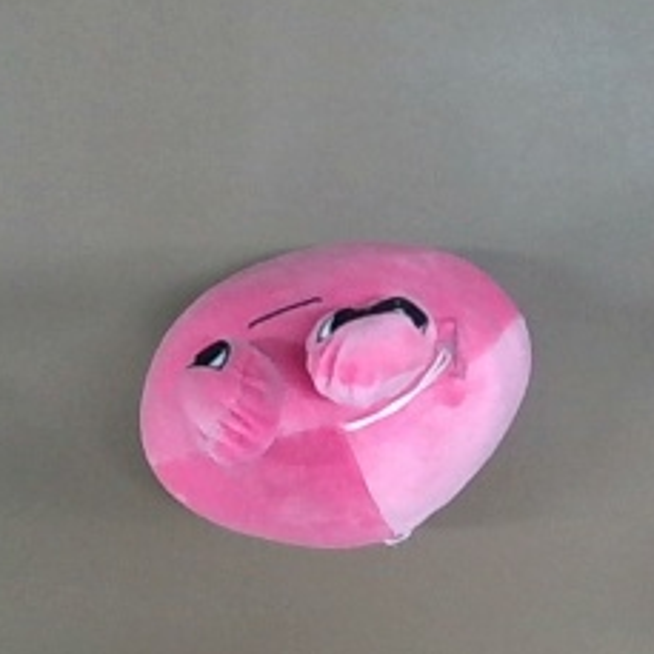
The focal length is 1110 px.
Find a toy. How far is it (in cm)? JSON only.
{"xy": [332, 392], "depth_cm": 42.9}
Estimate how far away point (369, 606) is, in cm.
63.4
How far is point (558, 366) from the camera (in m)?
0.614
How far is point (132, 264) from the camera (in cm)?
60.8
